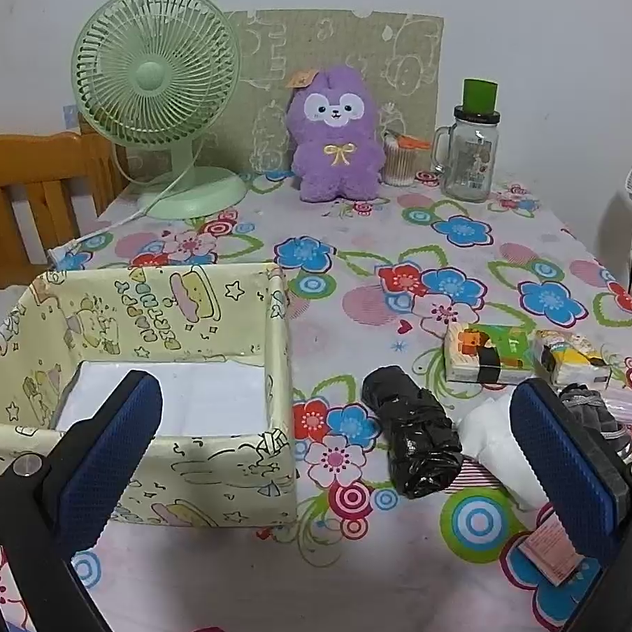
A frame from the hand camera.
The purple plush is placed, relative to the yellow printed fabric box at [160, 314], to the right in this shot.
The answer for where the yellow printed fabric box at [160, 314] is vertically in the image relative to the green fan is down.
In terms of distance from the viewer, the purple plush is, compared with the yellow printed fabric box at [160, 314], farther.
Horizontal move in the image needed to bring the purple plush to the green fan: left.
